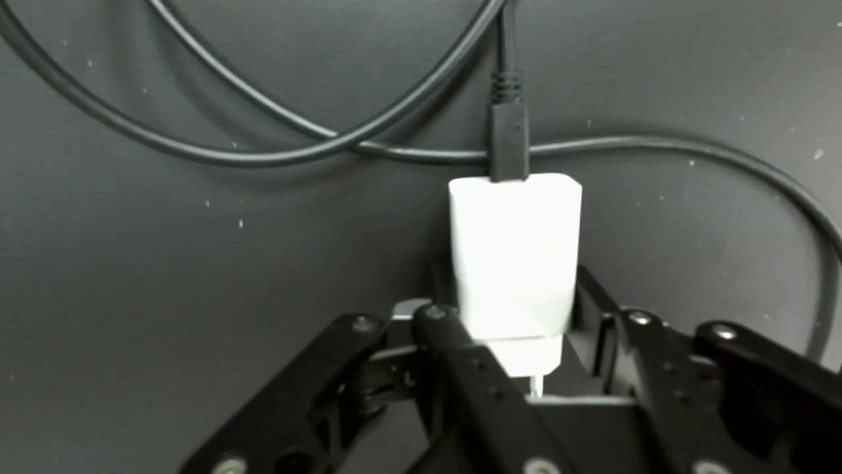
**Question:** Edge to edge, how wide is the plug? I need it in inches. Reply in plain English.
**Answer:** The breadth of the plug is about 1.5 inches.

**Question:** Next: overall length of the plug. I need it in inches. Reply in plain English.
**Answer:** The longest visible dimension of the plug is 2.6 inches.

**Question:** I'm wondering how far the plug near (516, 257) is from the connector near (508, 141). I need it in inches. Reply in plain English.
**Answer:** The vector from the connector to the plug has a length of 1.4 inches.

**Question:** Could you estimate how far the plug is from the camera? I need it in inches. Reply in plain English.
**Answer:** The z-distance from the camera to the plug is 5.8 inches.

